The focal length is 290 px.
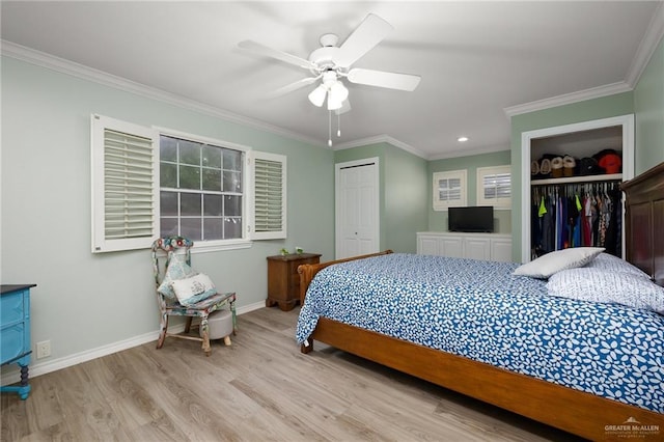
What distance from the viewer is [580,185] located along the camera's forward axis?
367cm

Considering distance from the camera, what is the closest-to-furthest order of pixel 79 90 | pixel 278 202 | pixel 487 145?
pixel 79 90 → pixel 278 202 → pixel 487 145

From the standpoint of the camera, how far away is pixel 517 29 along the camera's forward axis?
2041 millimetres

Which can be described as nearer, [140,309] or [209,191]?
[140,309]

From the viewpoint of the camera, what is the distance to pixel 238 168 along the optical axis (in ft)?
12.6

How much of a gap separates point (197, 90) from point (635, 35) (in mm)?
3702

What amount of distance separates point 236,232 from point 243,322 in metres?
1.13

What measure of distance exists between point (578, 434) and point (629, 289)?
768 mm

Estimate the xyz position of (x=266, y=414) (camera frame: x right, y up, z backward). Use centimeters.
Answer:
(-41, -121, -183)

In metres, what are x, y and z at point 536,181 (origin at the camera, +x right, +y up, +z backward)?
(2.61, 0.51, -3.71)

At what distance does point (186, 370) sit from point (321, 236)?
115 inches

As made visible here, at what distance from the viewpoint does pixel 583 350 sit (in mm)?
1427

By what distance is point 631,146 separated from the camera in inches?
112

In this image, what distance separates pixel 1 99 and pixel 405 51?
3072 mm

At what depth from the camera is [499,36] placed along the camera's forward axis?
2.12 meters

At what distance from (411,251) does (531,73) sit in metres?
3.40

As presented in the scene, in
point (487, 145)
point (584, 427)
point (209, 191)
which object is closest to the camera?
point (584, 427)

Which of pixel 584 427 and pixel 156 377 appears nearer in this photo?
pixel 584 427

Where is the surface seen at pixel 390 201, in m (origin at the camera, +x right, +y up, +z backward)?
(0.97, 0.32, -4.79)

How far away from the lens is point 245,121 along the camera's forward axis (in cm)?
379

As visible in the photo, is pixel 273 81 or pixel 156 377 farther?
pixel 273 81

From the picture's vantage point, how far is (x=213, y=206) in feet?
11.8

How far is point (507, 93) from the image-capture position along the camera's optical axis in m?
3.09
